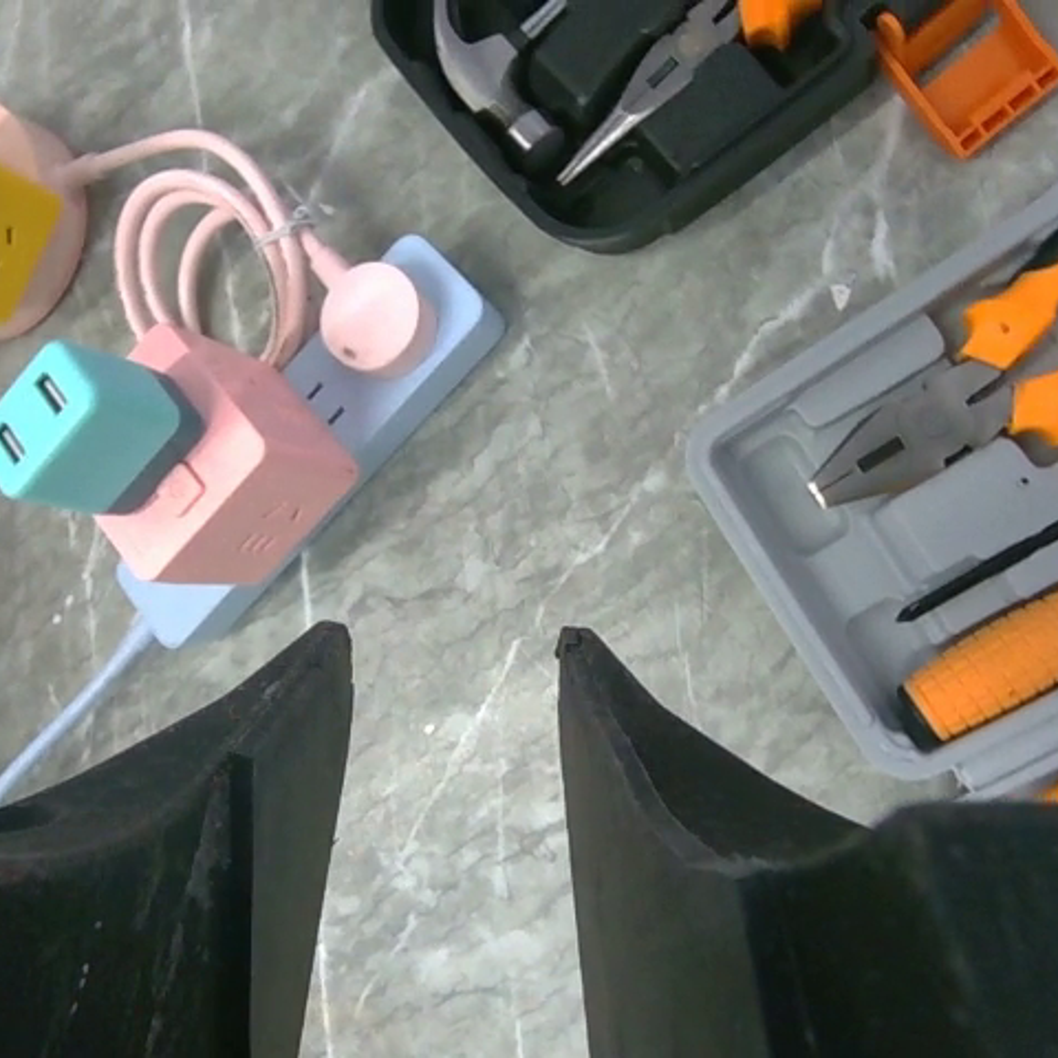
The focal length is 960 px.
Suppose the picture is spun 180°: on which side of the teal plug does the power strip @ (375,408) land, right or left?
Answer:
left
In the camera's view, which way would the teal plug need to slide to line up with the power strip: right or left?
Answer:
right
